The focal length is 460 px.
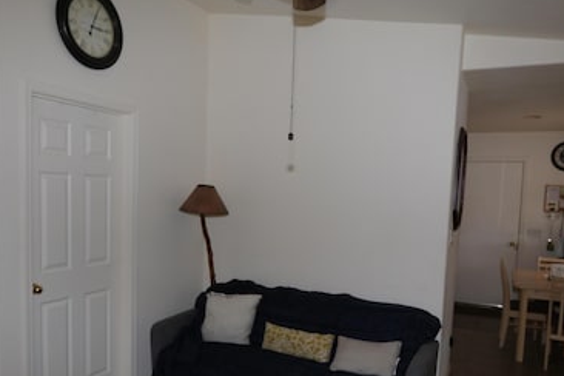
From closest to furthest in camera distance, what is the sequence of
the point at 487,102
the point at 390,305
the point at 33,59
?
1. the point at 33,59
2. the point at 390,305
3. the point at 487,102

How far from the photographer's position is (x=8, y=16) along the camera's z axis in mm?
2398

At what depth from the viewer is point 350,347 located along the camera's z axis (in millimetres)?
2788

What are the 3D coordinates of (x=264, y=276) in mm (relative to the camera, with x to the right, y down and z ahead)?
(-141, 711, 3629)

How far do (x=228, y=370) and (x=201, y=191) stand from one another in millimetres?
1260

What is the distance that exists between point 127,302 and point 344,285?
154 cm

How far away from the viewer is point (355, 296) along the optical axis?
3303 mm

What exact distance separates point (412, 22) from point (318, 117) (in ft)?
2.90

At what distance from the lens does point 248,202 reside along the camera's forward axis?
3684 millimetres

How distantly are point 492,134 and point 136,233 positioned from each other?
526 centimetres

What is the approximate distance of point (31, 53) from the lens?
250 centimetres

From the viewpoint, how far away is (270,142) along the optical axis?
142 inches

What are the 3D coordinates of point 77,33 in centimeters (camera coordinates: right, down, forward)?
(-117, -87, 274)

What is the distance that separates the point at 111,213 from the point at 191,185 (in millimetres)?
732

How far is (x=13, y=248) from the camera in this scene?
95.1 inches

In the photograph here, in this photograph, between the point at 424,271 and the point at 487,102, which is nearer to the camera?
the point at 424,271

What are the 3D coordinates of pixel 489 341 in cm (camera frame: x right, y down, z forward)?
(221, 164, 478)

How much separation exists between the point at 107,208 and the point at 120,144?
444 mm

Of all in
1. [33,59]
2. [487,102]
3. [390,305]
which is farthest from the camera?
[487,102]

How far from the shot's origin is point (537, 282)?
434cm

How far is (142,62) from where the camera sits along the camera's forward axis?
3197 mm

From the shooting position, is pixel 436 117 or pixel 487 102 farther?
pixel 487 102
